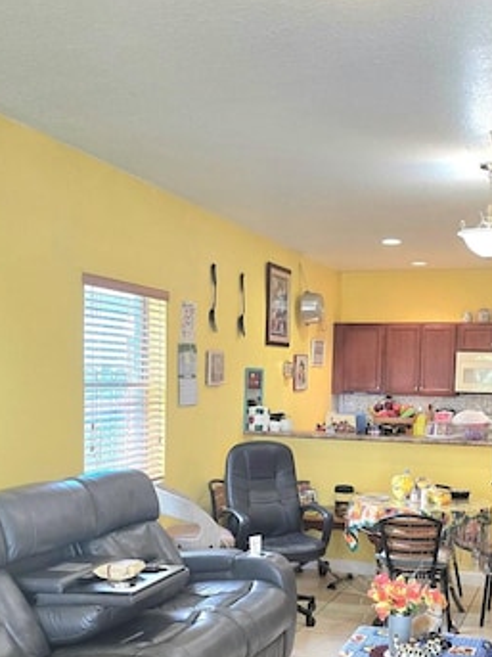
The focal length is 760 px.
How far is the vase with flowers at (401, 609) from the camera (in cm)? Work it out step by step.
Opposite edges: (370, 602), (444, 602)
True size ~ 28.5 cm
Size in the image = 444 - 370 = 74 px
Distance = focal length * true size / size in the image = 760 * 28.5 / 74 = 292.7 cm
